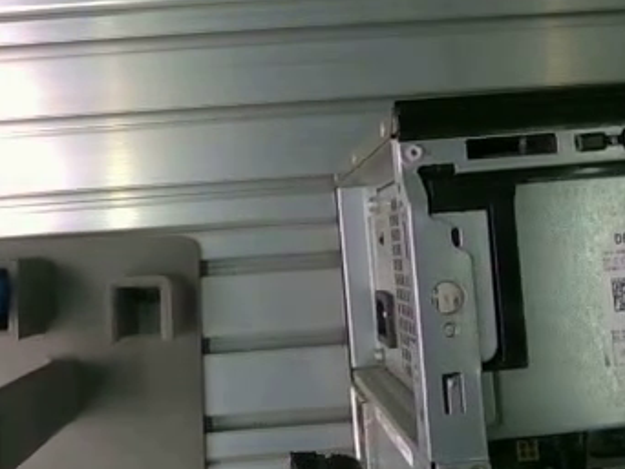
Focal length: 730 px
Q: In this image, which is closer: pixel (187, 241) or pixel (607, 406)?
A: pixel (607, 406)
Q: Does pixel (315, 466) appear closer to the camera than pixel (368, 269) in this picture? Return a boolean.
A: true
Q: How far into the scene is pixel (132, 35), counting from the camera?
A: 37.2 centimetres
